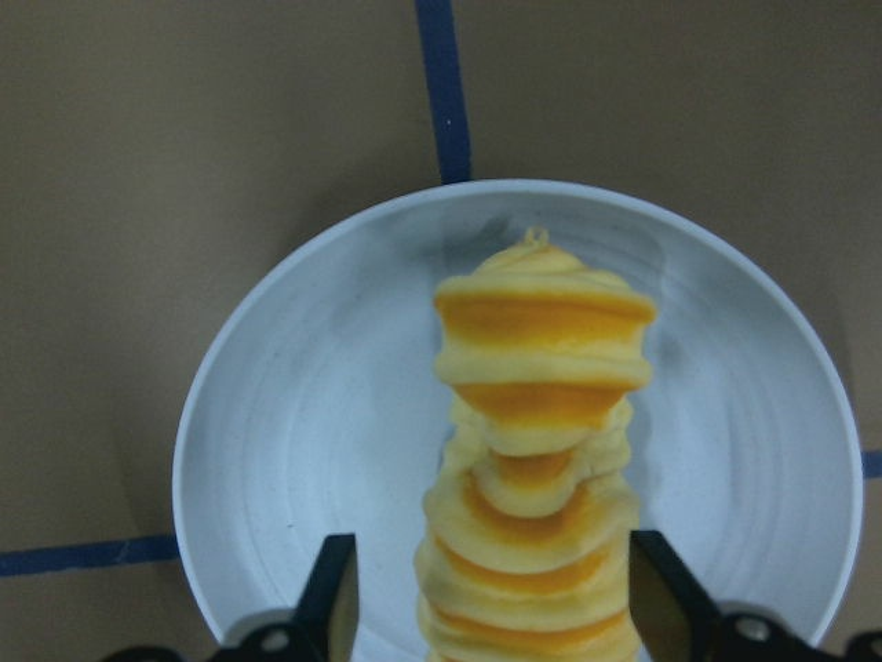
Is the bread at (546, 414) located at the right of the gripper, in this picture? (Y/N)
Y.
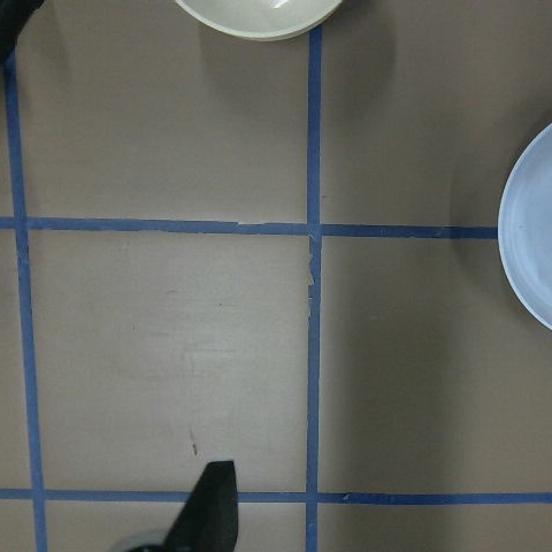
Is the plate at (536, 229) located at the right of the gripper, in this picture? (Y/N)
Y.
